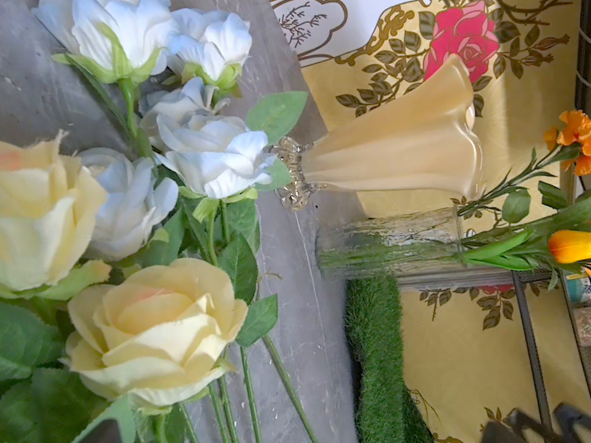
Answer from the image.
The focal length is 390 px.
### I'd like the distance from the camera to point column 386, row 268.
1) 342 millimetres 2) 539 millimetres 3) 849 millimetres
2

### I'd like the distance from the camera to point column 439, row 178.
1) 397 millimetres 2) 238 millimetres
1

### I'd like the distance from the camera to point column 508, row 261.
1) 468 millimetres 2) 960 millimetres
1

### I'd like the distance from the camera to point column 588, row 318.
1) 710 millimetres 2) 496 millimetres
1

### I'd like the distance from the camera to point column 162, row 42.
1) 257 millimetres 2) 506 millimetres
1

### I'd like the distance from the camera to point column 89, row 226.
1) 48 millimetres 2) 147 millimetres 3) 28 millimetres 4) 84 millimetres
2

